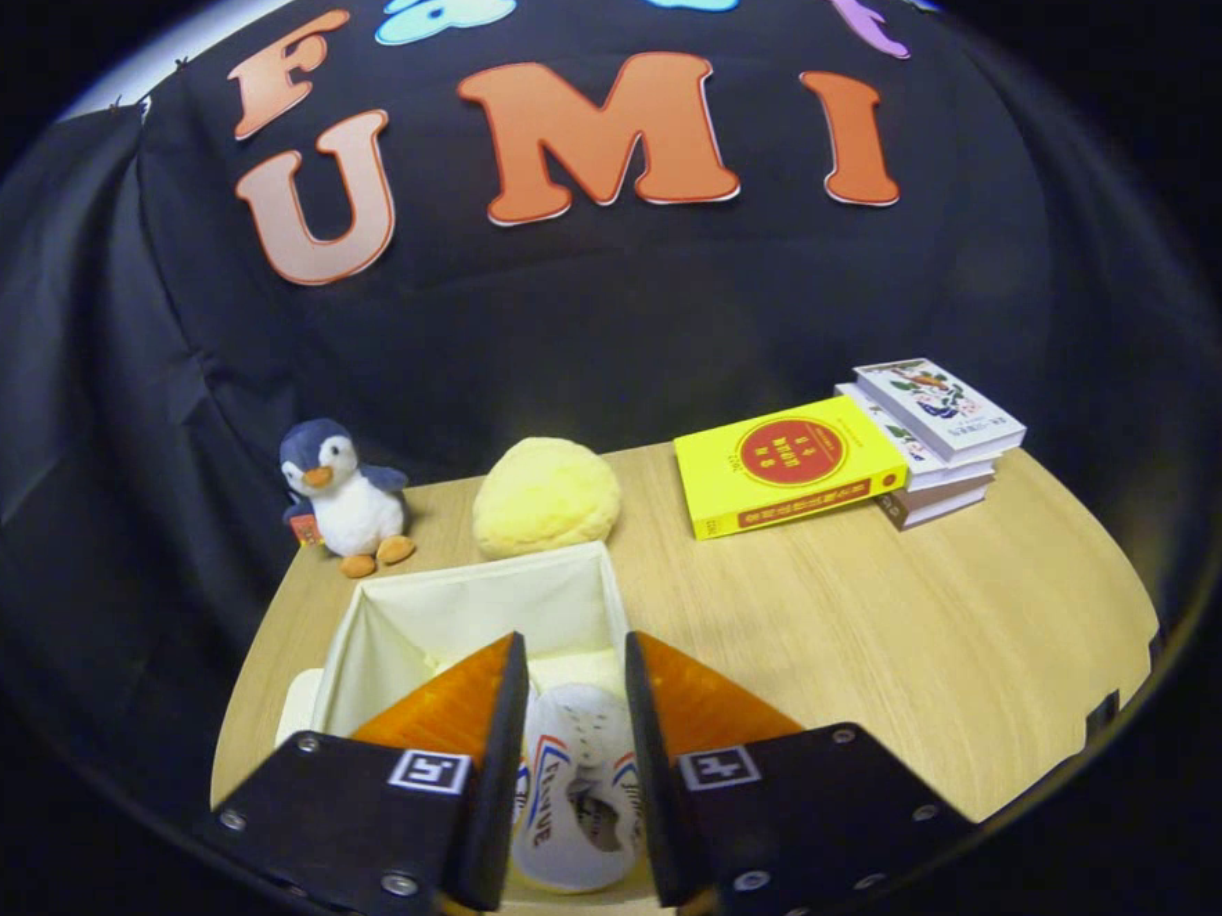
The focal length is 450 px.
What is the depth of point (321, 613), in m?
0.512
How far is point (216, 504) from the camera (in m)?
0.763
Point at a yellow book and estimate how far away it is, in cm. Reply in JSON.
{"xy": [782, 465], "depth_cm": 49.7}
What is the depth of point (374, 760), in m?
0.060
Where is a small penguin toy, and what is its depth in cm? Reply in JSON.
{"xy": [345, 489], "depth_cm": 53.6}
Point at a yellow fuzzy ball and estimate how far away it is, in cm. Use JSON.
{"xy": [548, 496], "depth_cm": 45.8}
